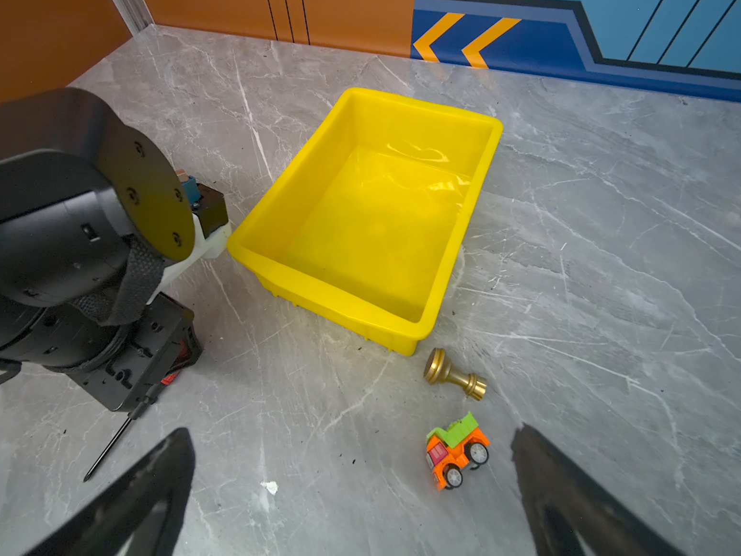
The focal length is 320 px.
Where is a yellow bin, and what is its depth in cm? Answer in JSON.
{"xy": [349, 239], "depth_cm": 35.2}
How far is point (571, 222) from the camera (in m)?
0.342
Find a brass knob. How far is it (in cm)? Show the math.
Pixel: (442, 371)
Opposite edges: (426, 363), (486, 384)
Size in pixels = √((486 − 426)² + (384 − 363)²) = 64 px
Actual size ≈ 4.9 cm
Distance from the camera = focal length × actual size / size in pixels = 320 × 4.9 / 64 = 24.5 cm
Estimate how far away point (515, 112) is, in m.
0.442
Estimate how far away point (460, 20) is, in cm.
50.1
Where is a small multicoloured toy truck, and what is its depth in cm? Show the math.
Pixel: (457, 446)
Opposite edges: (429, 465), (487, 439)
Size in pixels = √((487 − 429)² + (465 − 439)²) = 64 px
Actual size ≈ 4.4 cm
Distance from the camera = focal length × actual size / size in pixels = 320 × 4.4 / 64 = 22.0 cm
